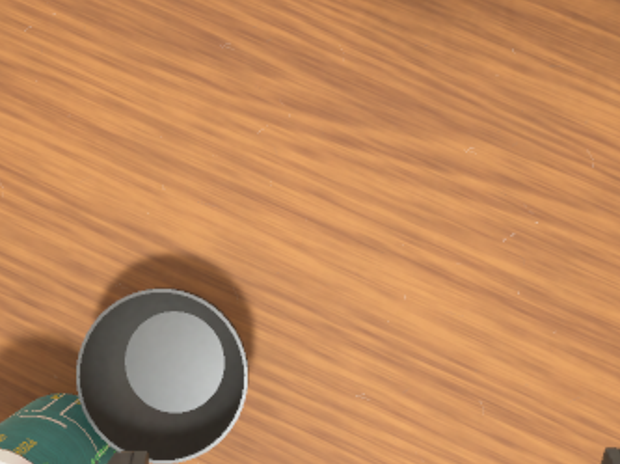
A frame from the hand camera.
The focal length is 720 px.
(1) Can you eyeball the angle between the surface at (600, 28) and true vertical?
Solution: approximately 90°
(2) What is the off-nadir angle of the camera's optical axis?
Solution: approximately 2°
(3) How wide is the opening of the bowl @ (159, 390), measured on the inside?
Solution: approximately 9.6 centimeters
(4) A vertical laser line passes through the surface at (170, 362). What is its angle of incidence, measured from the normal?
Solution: approximately 0°
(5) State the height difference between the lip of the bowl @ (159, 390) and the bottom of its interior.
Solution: approximately 3.7 centimeters
